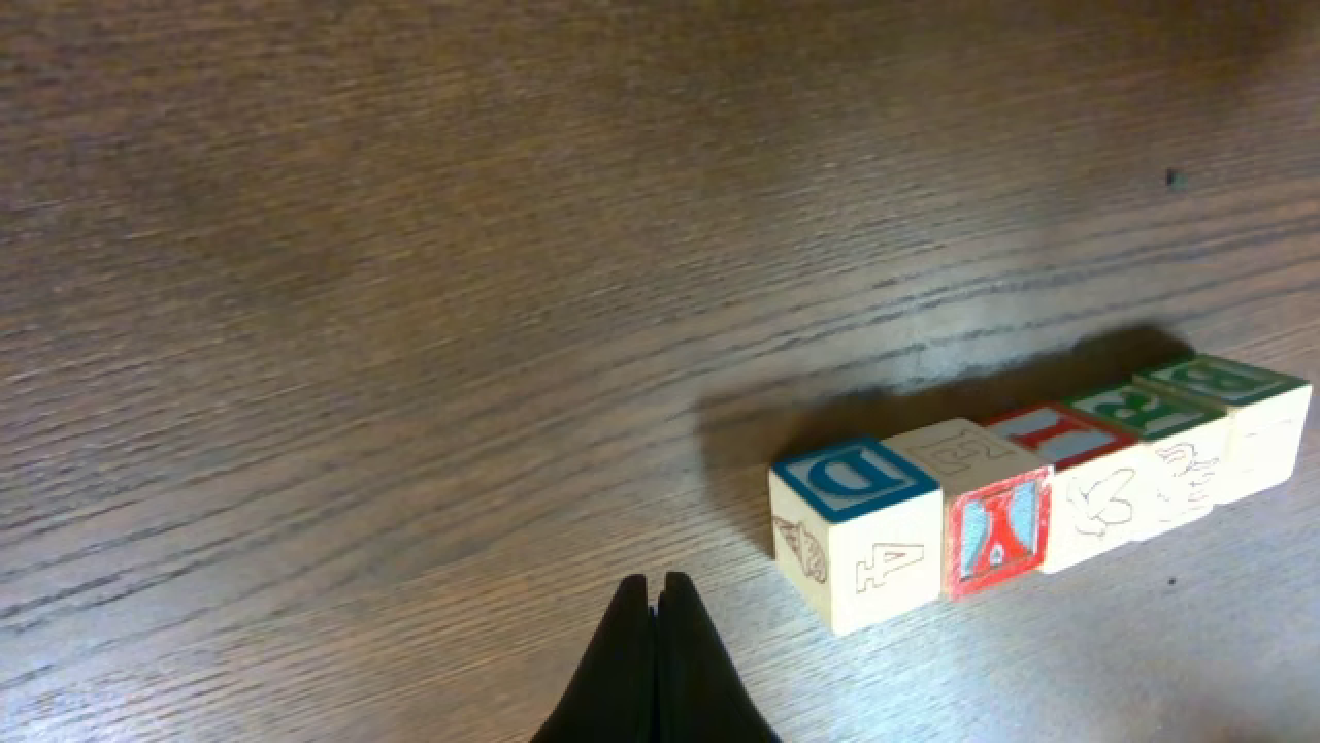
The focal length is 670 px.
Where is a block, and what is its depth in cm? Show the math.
Position in the image: (854, 502)
Edges: (833, 446), (886, 617)
Size in pixels = sqrt((886 - 833)^2 + (617 - 446)^2) = 179 px
Actual size ≈ 4.2 cm
Depth = focal length * actual size / size in pixels = 670 * 4.2 / 179 = 15.7 cm
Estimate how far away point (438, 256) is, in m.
0.129
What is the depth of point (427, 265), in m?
0.129
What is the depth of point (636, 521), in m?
0.161
